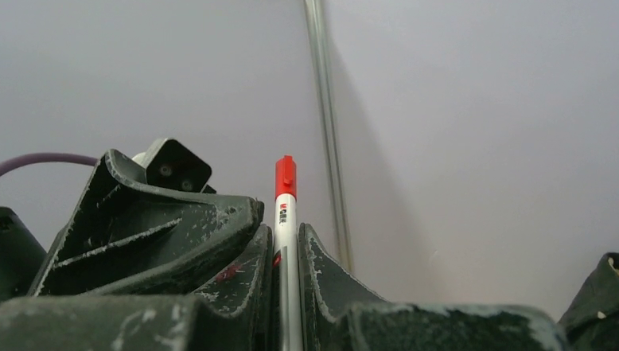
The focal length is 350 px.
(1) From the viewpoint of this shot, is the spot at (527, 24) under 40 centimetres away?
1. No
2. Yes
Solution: 1
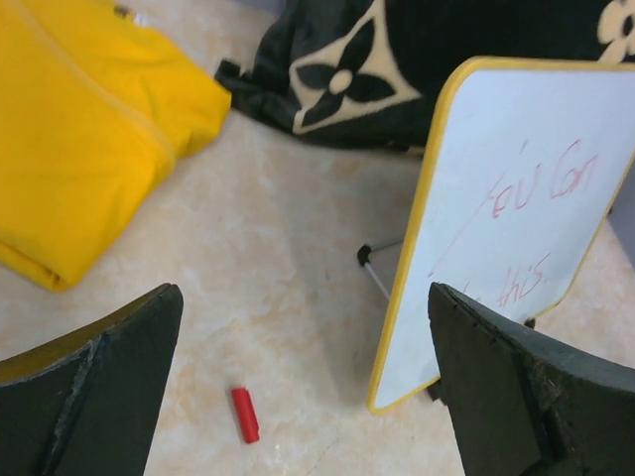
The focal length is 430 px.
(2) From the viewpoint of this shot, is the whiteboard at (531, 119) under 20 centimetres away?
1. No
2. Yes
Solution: 1
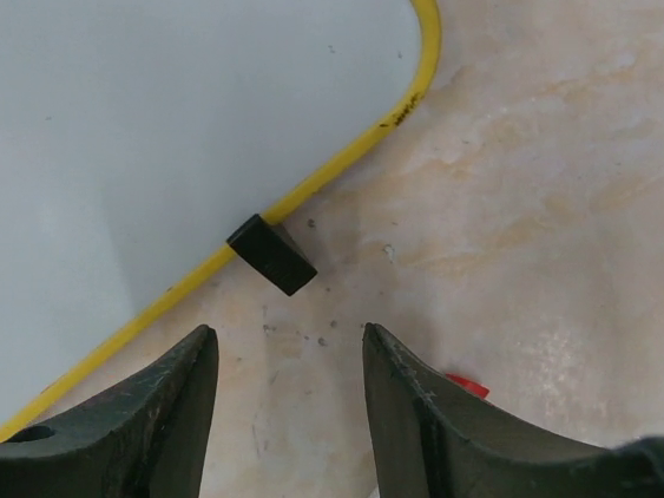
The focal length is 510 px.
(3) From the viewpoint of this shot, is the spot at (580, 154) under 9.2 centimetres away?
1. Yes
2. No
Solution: 2
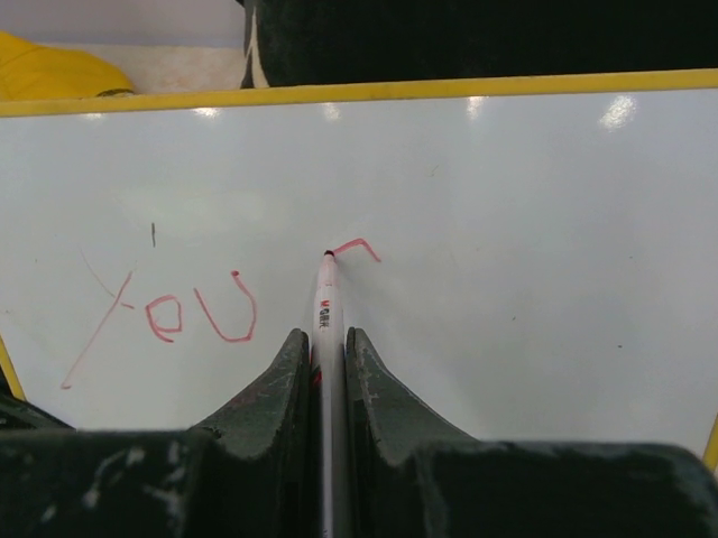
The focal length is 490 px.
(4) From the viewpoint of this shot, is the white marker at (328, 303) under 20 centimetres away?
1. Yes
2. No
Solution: 1
